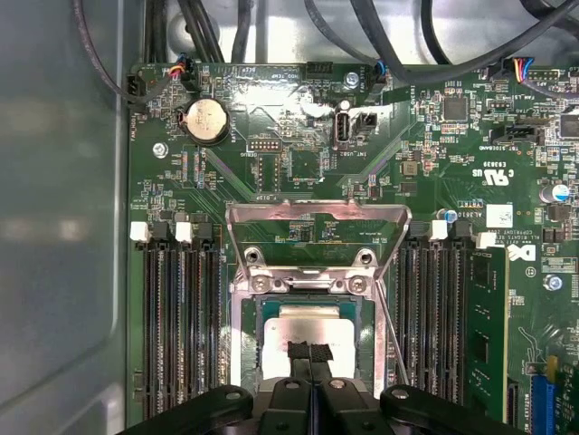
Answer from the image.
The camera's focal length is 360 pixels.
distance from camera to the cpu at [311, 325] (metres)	0.170
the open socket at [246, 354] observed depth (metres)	0.177
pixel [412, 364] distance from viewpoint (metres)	0.176
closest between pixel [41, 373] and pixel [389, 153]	pixel [41, 373]
